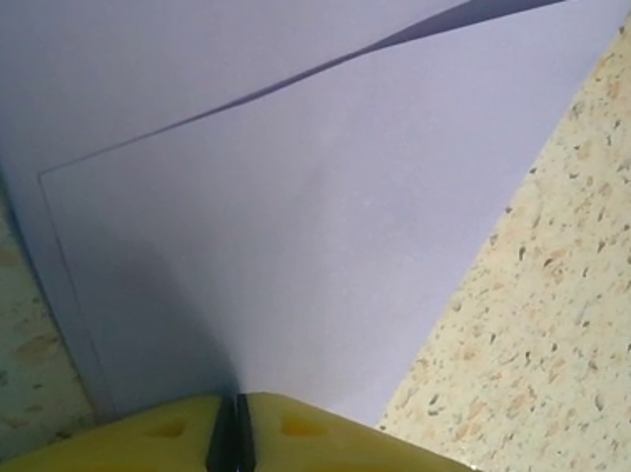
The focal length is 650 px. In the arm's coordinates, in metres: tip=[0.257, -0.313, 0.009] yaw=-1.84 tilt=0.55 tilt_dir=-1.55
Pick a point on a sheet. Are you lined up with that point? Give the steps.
Sheet: pixel (271, 37)
Going straight down, the gripper lands at: (229, 422)
Error right in the picture ≈ 0.005 m
Error up in the picture ≈ 0.054 m
Picture right, in the arm's axes = (cos(yaw), sin(yaw)) = (cos(-1.84), sin(-1.84)) = (-0.266, -0.964)
Picture up, in the arm's axes = (-sin(yaw), cos(yaw)) = (0.964, -0.266)
Move = error right × picture right + error up × picture up = 0.005 × (-0.266, -0.964) + 0.054 × (0.964, -0.266) = (0.051, -0.019) m
New position = tip + move = (0.257, -0.313) + (0.051, -0.019) = (0.308, -0.332) m
Distance to move = √(0.051² + (-0.019)²) = 0.054 m
Lined up (within 0.02 m)? 0.054 ≥ 0.02, so no
